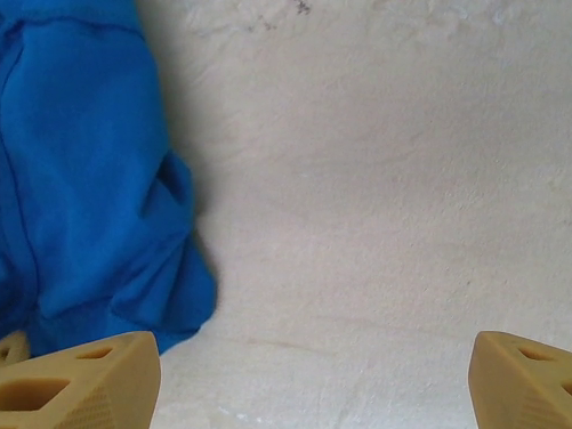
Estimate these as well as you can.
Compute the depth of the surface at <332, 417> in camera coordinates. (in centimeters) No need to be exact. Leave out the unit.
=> 18
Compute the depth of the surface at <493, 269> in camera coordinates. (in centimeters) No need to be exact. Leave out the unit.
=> 15
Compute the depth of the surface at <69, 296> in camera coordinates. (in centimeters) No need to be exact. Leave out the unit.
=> 19
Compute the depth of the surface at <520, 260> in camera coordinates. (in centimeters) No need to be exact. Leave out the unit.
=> 15
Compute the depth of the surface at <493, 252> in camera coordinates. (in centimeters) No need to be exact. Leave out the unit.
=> 15
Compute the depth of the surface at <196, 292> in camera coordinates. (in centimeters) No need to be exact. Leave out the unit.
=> 19
